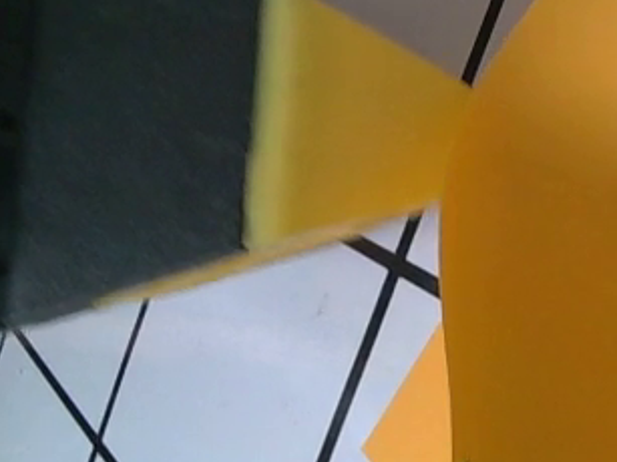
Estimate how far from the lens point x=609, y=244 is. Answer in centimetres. 13.4 centimetres.
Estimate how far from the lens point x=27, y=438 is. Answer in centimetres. 31.5 centimetres.
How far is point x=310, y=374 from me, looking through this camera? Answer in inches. 7.7 inches.
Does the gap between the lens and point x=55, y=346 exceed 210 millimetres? Yep.
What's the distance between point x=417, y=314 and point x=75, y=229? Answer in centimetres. 8.3 centimetres.
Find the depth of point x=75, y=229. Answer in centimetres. 11.0 centimetres.
